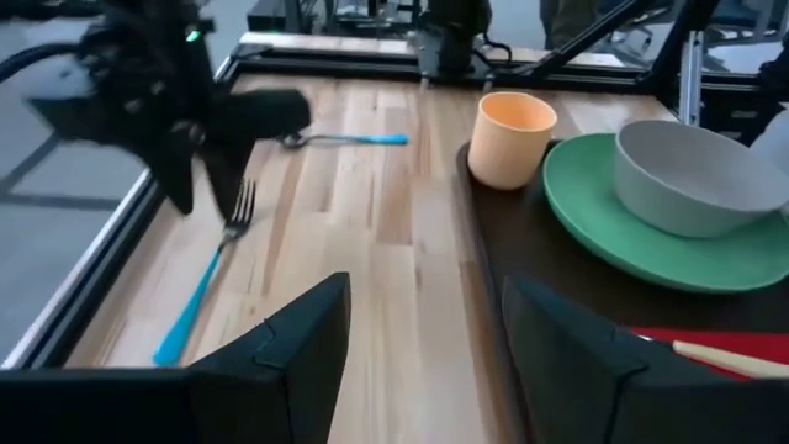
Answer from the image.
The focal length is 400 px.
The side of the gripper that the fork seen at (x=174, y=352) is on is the left.
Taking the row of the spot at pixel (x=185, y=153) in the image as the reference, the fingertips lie below it.
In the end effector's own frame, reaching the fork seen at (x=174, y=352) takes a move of 18.8 cm left, 14.6 cm down and 16.4 cm forward.
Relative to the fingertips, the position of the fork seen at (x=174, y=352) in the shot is lower.
